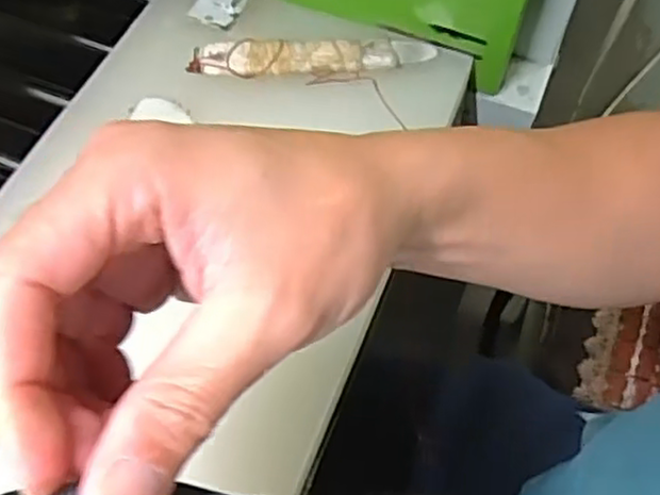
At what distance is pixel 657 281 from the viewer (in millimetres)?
350

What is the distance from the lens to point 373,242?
0.717 ft

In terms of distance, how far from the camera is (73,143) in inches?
18.97

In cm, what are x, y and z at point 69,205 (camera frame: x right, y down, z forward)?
(-6.5, -1.0, 18.8)

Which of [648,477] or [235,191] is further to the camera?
[648,477]

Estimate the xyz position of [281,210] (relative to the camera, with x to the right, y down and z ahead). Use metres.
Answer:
(-0.013, -0.010, 0.203)

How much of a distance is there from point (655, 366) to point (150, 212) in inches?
22.40

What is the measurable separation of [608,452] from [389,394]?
0.843 ft

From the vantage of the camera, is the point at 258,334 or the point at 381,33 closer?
the point at 258,334

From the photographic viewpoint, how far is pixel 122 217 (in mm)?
192

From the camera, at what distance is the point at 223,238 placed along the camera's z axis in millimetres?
201

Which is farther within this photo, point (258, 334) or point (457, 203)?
point (457, 203)

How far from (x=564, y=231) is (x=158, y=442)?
0.178m

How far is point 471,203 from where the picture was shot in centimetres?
26.0

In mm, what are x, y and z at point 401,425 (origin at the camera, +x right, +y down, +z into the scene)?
(54, 133, 562)

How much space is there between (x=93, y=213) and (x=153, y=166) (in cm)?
2.0

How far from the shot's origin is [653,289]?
0.357m

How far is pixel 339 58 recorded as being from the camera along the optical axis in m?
0.508

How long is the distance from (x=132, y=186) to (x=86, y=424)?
0.064m

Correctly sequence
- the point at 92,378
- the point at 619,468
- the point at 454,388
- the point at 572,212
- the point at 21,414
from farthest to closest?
1. the point at 454,388
2. the point at 619,468
3. the point at 572,212
4. the point at 92,378
5. the point at 21,414

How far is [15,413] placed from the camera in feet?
0.585

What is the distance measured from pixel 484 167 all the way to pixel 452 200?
0.020 metres

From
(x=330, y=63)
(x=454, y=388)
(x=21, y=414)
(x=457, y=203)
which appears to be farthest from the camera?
(x=454, y=388)
